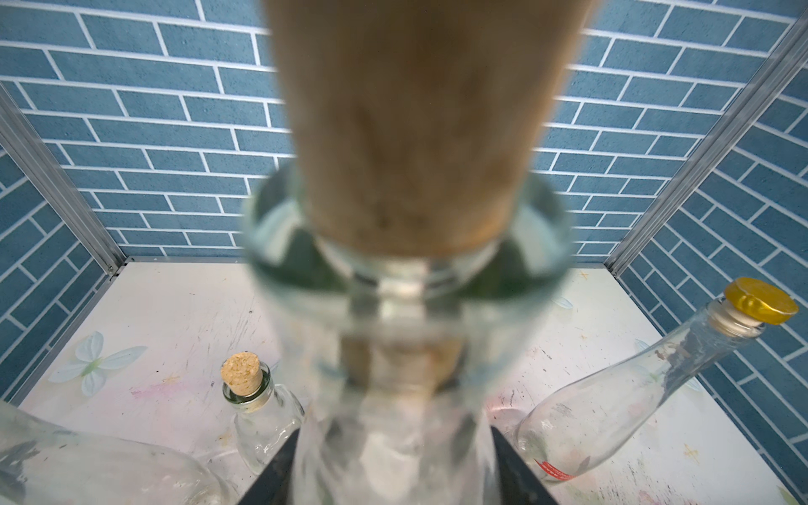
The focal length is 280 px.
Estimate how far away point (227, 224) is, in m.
0.584
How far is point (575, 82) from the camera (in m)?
0.462
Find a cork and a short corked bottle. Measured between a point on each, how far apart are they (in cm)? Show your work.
Cork: pixel (242, 376), depth: about 18.3 cm
Short corked bottle: pixel (267, 418), depth: about 21.1 cm
Difference across the image: about 3.9 cm
Depth difference = 21.1 - 18.3 = 2.8 cm
Straight-line distance = sqrt(difference across the image^2 + depth difference^2) = sqrt(3.9^2 + 2.8^2) = 4.8 cm
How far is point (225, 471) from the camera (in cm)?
36.7
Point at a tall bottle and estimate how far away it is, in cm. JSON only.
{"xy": [576, 428], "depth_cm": 28.1}
